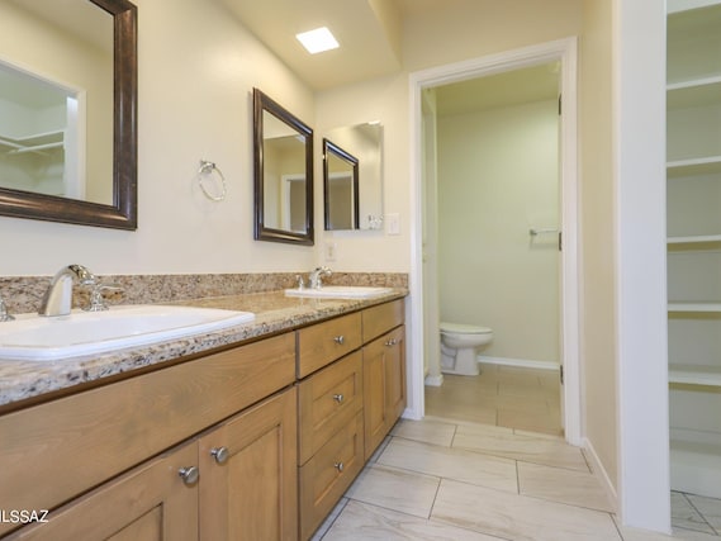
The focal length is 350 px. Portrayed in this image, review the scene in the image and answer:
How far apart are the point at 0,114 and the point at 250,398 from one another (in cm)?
93

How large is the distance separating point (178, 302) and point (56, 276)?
458 mm

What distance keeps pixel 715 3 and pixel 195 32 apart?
1.92 m

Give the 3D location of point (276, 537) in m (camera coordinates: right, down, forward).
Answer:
(-0.22, 0.68, 0.88)

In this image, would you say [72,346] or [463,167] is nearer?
[72,346]

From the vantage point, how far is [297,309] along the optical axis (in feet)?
3.54

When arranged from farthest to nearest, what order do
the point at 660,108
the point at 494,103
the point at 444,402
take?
the point at 494,103 > the point at 444,402 > the point at 660,108

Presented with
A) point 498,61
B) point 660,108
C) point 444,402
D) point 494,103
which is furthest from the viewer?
point 494,103

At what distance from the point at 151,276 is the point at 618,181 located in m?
1.66

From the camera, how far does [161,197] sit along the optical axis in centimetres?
121

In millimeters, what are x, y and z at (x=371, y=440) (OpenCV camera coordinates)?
(46, 746, 1529)

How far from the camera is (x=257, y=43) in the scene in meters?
1.74

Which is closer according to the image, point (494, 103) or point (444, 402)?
point (444, 402)

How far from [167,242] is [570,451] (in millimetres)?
2065

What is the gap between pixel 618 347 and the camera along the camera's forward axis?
4.17ft

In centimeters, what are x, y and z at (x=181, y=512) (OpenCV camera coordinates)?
(-32, 44, 61)

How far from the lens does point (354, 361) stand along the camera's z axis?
135 cm

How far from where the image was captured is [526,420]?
2.10m

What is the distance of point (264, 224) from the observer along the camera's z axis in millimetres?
1741

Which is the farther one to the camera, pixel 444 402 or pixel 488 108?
pixel 488 108

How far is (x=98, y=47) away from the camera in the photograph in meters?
1.00

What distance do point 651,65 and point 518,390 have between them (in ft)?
6.88

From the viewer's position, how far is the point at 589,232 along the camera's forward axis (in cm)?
167
